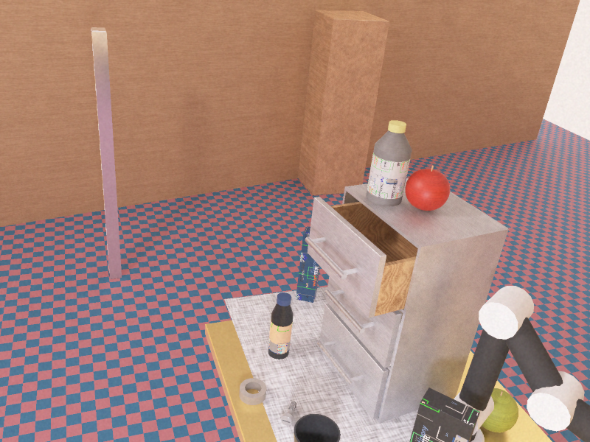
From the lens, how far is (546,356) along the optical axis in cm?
85.6

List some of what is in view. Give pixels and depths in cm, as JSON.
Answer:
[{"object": "box", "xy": [307, 273], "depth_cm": 135.7}, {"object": "bottle", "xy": [389, 166], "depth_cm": 97.2}, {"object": "bolt", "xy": [288, 415], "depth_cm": 104.0}]

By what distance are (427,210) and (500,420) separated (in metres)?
0.419

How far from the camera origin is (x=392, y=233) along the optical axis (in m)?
1.157

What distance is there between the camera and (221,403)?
87.58 inches

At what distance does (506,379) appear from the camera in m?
2.504

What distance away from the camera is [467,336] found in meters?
1.072

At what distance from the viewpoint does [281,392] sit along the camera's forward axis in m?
1.120

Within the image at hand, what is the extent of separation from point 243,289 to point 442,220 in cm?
203.8

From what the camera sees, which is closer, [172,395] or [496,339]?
[496,339]

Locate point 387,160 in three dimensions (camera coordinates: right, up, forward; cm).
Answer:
(16.0, 10.4, 96.8)

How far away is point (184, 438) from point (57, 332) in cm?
84.0

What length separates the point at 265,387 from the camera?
1.101 m

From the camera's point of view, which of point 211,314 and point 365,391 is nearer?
point 365,391

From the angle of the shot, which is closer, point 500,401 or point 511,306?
point 511,306

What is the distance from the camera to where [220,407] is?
7.231ft

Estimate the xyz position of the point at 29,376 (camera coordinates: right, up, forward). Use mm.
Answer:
(-1064, -626, 2252)

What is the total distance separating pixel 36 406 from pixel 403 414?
1607mm
